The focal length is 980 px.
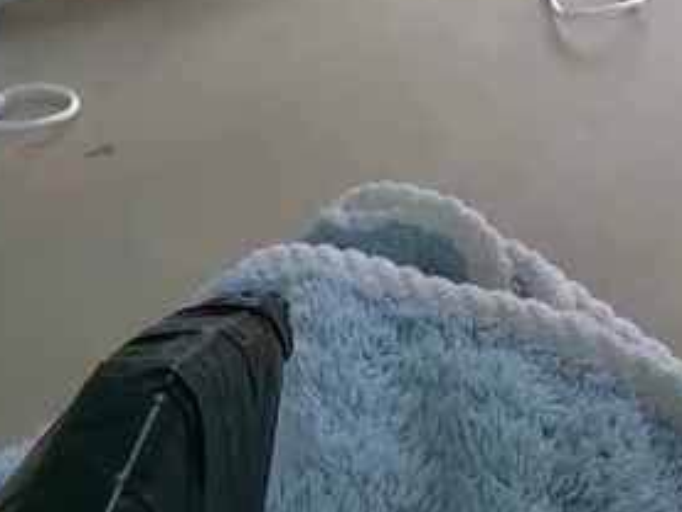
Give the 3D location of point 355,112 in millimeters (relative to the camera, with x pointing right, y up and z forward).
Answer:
(5, 44, 297)

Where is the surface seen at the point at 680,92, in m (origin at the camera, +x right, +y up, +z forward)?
(0.100, 0.048, 0.276)

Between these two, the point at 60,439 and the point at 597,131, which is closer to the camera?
the point at 60,439

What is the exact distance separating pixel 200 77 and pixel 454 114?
8.7cm

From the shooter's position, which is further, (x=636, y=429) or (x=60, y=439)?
(x=636, y=429)

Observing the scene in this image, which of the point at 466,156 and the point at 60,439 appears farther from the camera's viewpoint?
the point at 466,156

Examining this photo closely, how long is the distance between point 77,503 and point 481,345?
0.393 feet

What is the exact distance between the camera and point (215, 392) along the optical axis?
0.273ft

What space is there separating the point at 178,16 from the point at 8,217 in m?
0.102

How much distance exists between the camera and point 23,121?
1.052 feet

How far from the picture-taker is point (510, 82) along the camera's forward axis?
0.293 m

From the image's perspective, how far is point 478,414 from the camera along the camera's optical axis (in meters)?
0.165

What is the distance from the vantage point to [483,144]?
276 millimetres

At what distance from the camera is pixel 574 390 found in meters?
0.167

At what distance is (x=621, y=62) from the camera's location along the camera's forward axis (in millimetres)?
290

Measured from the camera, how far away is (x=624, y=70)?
28.7cm

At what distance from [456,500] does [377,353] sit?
34mm

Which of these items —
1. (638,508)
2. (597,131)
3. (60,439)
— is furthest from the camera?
(597,131)

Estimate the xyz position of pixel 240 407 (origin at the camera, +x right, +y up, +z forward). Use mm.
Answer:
(-9, -14, 89)

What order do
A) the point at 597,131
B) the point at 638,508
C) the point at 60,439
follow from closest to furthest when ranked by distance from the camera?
the point at 60,439, the point at 638,508, the point at 597,131

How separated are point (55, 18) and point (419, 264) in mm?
215

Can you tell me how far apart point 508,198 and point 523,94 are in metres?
0.045

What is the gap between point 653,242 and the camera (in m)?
0.238
